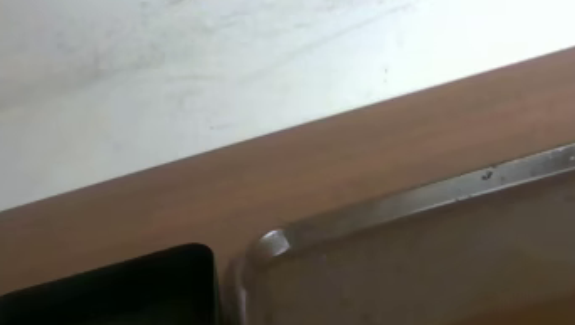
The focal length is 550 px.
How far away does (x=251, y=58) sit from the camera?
599mm

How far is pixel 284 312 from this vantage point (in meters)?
0.357

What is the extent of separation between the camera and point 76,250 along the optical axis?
504 mm

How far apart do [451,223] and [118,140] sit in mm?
386

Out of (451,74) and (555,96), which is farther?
(451,74)

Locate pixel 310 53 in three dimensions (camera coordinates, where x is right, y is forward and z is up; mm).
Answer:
(22, 604, 116)

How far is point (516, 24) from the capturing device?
0.616 m

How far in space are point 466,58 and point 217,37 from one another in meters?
0.269

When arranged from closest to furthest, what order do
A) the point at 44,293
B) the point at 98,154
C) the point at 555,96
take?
the point at 44,293 → the point at 555,96 → the point at 98,154

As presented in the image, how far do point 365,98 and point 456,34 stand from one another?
0.112m

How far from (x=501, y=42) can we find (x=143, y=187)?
415mm

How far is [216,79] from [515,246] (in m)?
0.358

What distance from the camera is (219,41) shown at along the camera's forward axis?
0.586 meters

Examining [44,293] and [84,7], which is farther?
[84,7]

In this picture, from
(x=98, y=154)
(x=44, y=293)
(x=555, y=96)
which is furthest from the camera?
(x=98, y=154)

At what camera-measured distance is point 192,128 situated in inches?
24.58

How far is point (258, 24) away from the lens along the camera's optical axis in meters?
0.585

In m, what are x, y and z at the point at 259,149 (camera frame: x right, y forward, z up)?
(-0.032, 0.603, 0.014)

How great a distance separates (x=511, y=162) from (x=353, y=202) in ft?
0.397

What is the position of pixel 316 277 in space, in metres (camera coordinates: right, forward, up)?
(0.019, 0.379, -0.080)

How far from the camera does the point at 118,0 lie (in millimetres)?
556

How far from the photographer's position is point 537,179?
42.7cm

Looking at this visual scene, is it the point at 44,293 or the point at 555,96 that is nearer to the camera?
the point at 44,293
